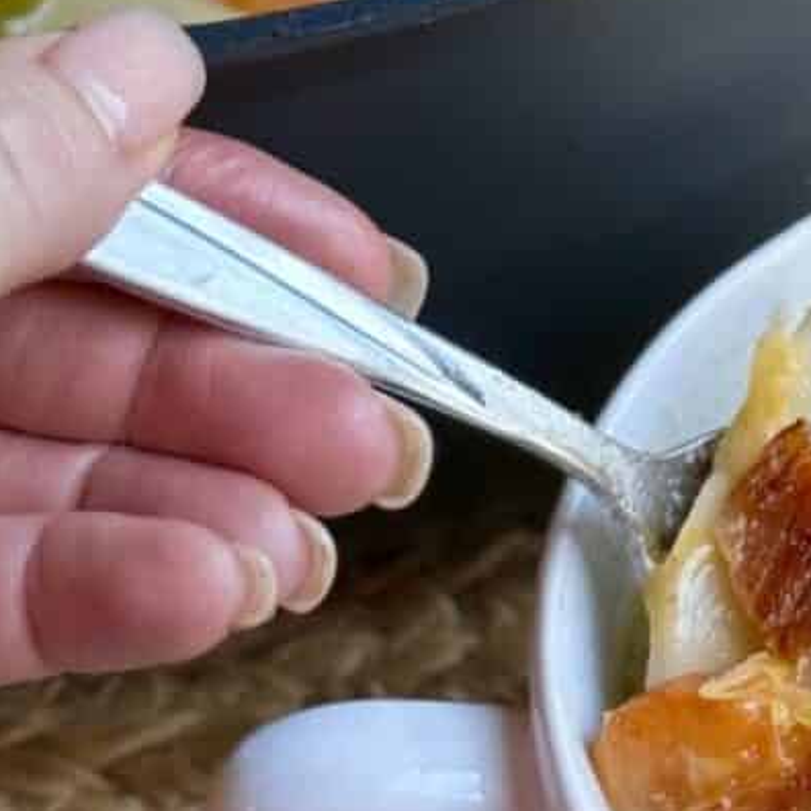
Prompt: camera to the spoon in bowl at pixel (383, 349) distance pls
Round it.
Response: 17 inches.

